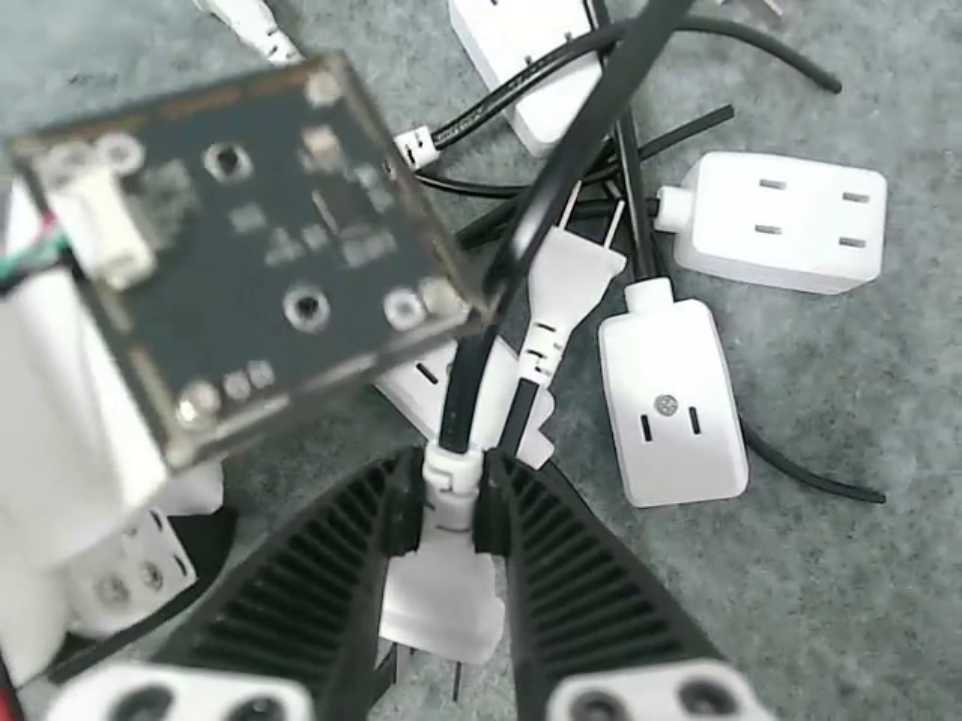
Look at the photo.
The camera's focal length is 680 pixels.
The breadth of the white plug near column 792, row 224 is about 3.3 cm.
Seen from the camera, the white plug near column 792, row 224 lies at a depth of 17.3 cm.
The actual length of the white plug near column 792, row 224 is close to 5.6 cm.
